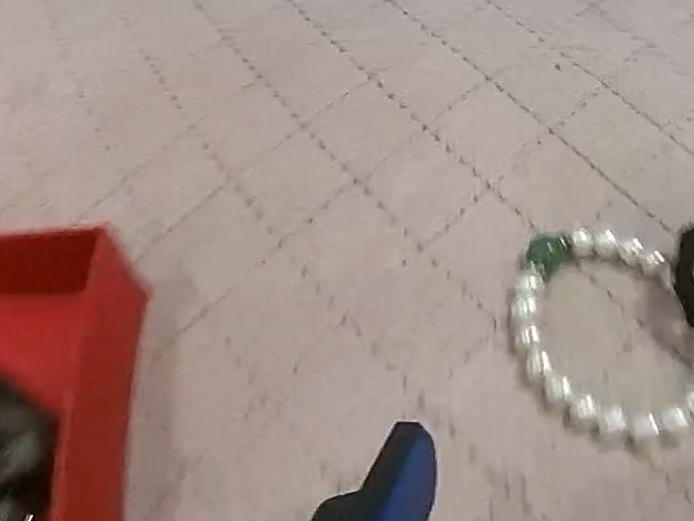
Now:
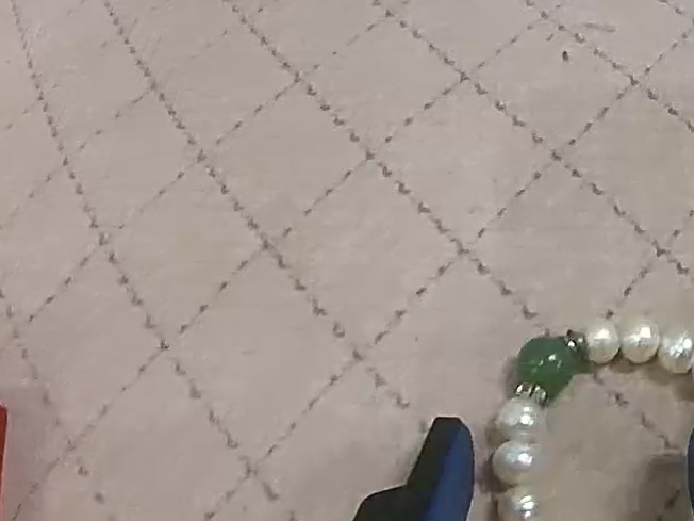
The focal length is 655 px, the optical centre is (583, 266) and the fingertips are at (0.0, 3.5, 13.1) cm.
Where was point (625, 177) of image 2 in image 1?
[596, 145]
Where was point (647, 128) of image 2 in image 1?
[613, 114]
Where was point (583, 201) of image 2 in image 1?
[569, 159]
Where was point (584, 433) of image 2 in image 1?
[569, 297]
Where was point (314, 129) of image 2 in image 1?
[384, 110]
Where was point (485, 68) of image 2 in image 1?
[502, 74]
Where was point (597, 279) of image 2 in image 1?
[578, 207]
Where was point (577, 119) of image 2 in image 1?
[565, 108]
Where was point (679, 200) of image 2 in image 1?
[634, 161]
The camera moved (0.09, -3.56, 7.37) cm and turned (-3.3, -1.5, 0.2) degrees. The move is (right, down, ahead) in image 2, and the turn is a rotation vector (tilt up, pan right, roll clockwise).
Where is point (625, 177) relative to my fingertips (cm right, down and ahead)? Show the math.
Match in image 1: (596, 145)
Lens distortion: small
Corrected for the turn = (596, 145) rotated by (3.3, 1.5, -0.2) degrees = (613, 105)
Shift in y = 105 - 177 = -72 px
Pixels from centre = 105 - 266 = -161 px
Depth = (focal length * move down - pixels from centre * move ahead) / shift = (655 * (-3.56) - (-161) * 7.37) / (-72) = (-2331.8 - (-1186.57)) / (-72) = -1145.23 / (-72) = 15.9 cm
Right of the camera = (x - centre x) * depth / focal length = (625 - 583) * 15.9 / 655 = 1.0 cm
Down from the camera = (y - centre y) * depth / focal length = (177 - 266) * 15.9 / 655 = -2.2 cm
From the fingertips = (right, down, depth) - fingertips = (1.0, -2.2, 15.9) - (0.0, 3.5, 13.1) = (1.0, -5.7, 2.8) cm
Between the fingers? no
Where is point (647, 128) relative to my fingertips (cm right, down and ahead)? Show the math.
Match in image 1: (613, 114)
Lens distortion: small
Corrected for the turn = (613, 114) rotated by (3.3, 1.5, -0.2) degrees = (630, 73)
Shift in y = 73 - 128 = -55 px
Pixels from centre = 73 - 266 = -193 px
Depth = (focal length * move down - pixels from centre * move ahead) / shift = (655 * (-3.56) - (-193) * 7.37) / (-55) = (-2331.8 - (-1422.41)) / (-55) = -909.39 / (-55) = 16.5 cm
Right of the camera = (x - centre x) * depth / focal length = (647 - 583) * 16.5 / 655 = 1.6 cm
Down from the camera = (y - centre y) * depth / focal length = (128 - 266) * 16.5 / 655 = -3.5 cm
From the fingertips = (right, down, depth) - fingertips = (1.6, -3.5, 16.5) - (0.0, 3.5, 13.1) = (1.6, -7.0, 3.4) cm
Between the fingers? no
